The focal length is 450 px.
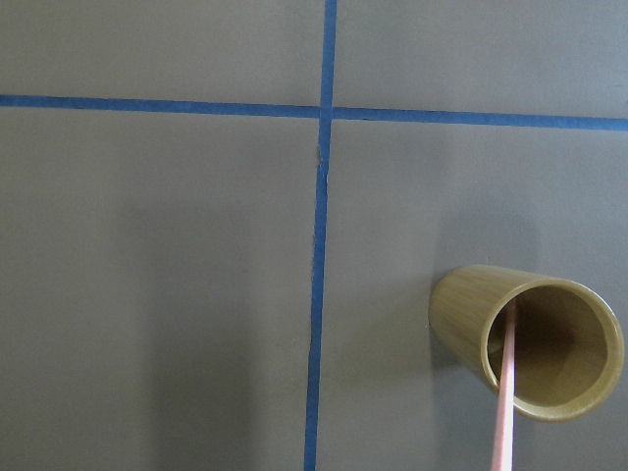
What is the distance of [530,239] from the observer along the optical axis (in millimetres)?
386

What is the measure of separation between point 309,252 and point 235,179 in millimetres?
89

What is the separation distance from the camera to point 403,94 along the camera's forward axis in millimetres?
385

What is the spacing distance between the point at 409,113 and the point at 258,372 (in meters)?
0.255

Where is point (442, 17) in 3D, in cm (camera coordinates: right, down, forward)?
(10.8, -18.4, 38.5)

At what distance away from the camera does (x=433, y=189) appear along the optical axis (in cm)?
38.6

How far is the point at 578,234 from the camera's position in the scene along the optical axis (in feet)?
1.266

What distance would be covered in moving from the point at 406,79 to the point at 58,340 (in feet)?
1.214

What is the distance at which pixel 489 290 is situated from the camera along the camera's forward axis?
28.4 centimetres

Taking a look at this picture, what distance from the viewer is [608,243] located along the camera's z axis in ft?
1.266

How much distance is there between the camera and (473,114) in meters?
0.386

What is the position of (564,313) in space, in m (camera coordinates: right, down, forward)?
(0.167, 0.053, 0.303)

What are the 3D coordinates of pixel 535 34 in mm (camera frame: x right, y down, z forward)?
(187, -170, 385)

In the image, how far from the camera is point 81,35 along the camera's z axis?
1.263 feet

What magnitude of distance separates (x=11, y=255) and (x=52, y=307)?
0.186 ft

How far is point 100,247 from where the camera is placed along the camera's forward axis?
38.6 centimetres

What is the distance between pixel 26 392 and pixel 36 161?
0.198m

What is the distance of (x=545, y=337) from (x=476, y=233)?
9.8 centimetres
